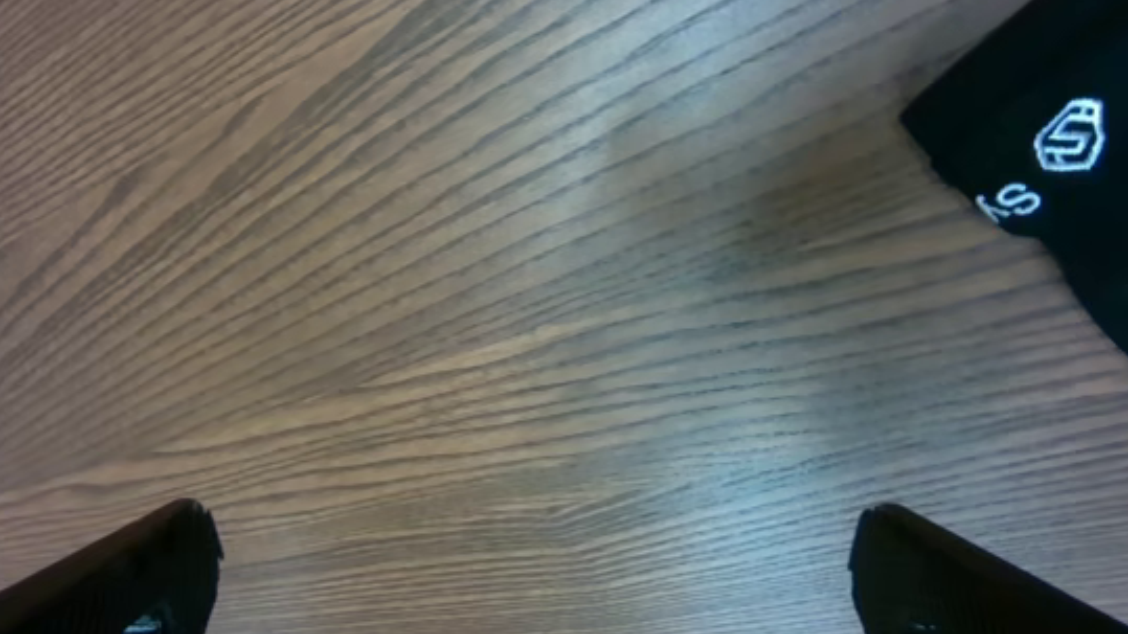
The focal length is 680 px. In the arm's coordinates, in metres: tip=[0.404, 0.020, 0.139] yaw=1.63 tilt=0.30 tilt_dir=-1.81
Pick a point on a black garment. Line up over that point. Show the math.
Black garment: pixel (1057, 126)
Spot straight below the gripper: (660, 253)
Gap right in the image ≈ 0.098 m
Gap up in the image ≈ 0.047 m
Image right, in the arm's axes = (cos(yaw), sin(yaw)) = (cos(1.63), sin(1.63)) = (-0.059, 0.998)
Image up, in the arm's axes = (-sin(yaw), cos(yaw)) = (-0.998, -0.059)
Move = gap right × image right + gap up × image up = 0.098 × (-0.059, 0.998) + 0.047 × (-0.998, -0.059) = (-0.053, 0.095) m
Goal = tip + move = (0.404, 0.020) + (-0.053, 0.095) = (0.351, 0.115) m
Distance to move = √((-0.053)² + 0.095²) = 0.109 m
Lined up before the move (within 0.02 m)? 0.109 ≥ 0.02, so no
